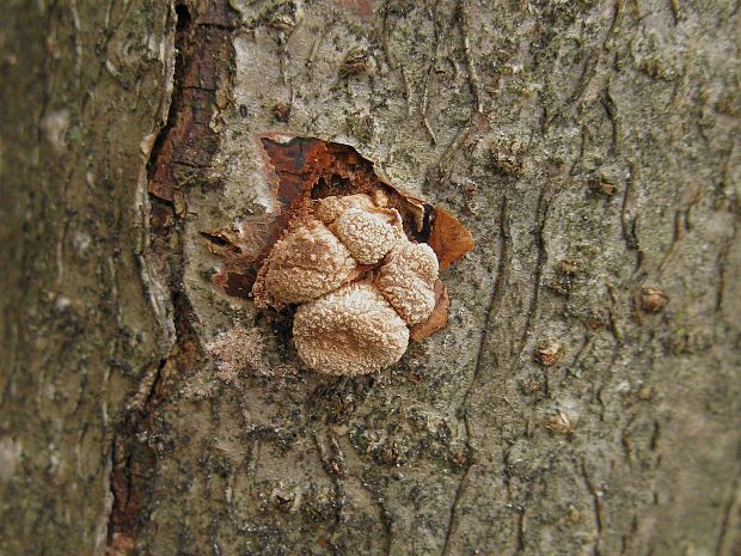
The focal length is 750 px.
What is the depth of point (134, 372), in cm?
7.0
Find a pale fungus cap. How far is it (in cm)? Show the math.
Location: (349, 331)
Endpoints: (293, 333), (408, 330)
Size in pixels = √((408 - 293)² + (333 - 330)²) = 115 px
Real size ≈ 1.1 cm
Depth = focal length · real size / size in pixels = 750 · 1.1 / 115 = 7.2 cm
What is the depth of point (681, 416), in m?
0.074
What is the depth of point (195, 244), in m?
0.070
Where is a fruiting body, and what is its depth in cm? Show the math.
Location: (350, 285)
Endpoints: (331, 196), (369, 371)
Size in pixels = √((369 - 331)² + (371 - 196)²) = 179 px
Real size ≈ 1.7 cm
Depth = focal length · real size / size in pixels = 750 · 1.7 / 179 = 7.1 cm
